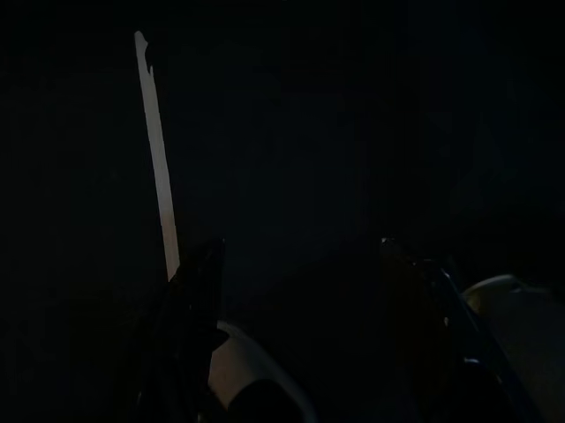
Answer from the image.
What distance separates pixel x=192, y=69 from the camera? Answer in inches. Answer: 28.1
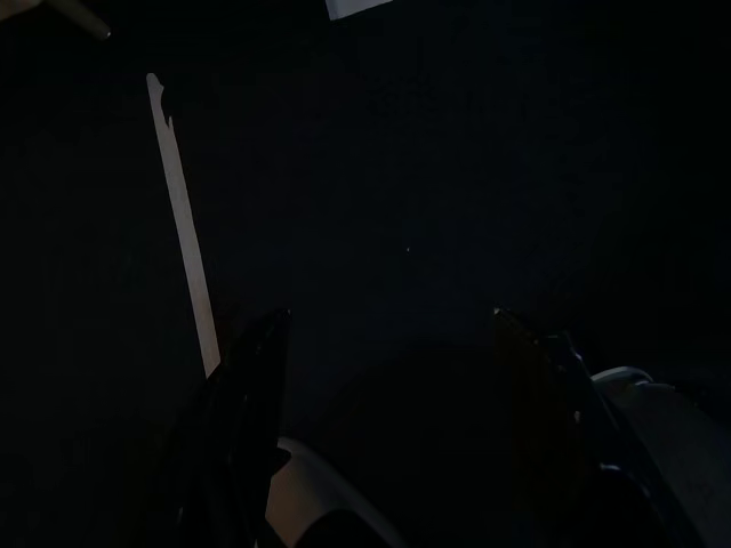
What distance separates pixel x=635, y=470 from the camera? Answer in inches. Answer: 2.4
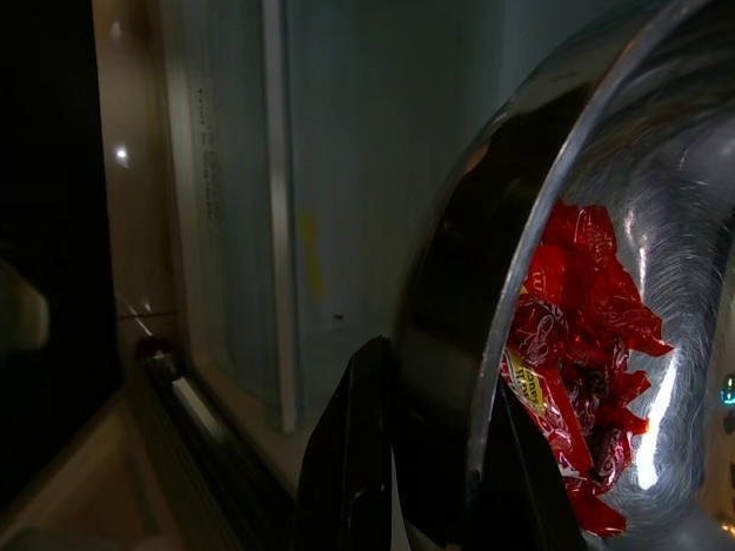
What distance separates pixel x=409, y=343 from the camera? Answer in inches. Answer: 3.0
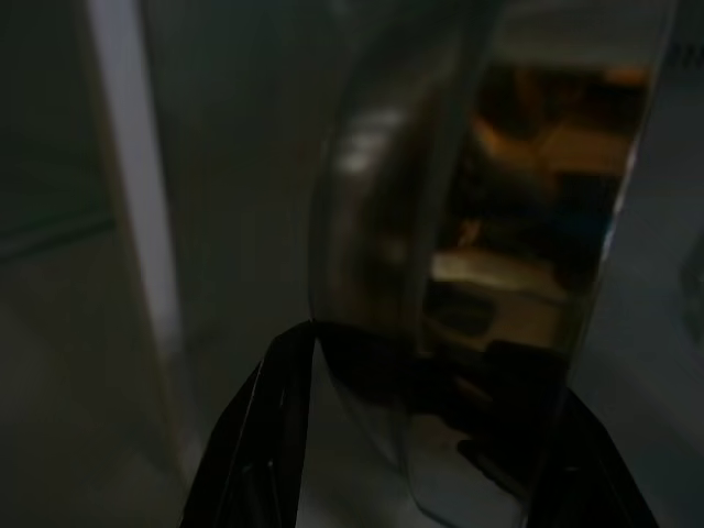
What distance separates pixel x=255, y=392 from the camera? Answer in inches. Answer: 3.1
